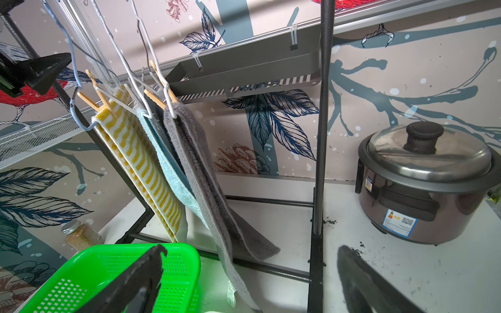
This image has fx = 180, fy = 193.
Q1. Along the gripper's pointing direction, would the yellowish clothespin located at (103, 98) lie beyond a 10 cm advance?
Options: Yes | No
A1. Yes

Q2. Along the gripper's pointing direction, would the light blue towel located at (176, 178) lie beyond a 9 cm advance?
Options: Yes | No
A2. Yes

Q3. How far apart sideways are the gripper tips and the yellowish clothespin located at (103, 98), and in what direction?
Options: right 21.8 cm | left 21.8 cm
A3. left 21.8 cm

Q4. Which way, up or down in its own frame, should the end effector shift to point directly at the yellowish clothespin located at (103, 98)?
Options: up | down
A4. up

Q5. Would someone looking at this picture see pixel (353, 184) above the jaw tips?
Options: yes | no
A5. yes

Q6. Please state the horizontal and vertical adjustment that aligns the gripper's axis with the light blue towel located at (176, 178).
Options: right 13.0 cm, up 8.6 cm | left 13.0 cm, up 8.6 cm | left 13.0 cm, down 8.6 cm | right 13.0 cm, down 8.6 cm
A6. left 13.0 cm, down 8.6 cm

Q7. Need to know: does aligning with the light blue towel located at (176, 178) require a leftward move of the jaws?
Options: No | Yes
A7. Yes

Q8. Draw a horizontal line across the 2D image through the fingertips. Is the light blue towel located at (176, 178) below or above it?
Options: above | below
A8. above

